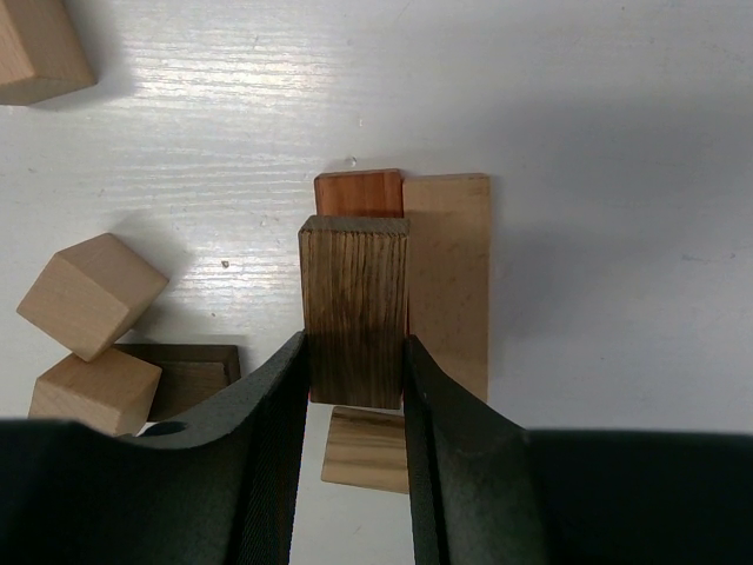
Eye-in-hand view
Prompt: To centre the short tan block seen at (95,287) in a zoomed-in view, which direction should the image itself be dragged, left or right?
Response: Right.

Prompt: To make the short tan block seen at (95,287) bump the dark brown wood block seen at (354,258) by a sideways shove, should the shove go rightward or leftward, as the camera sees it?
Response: Rightward.

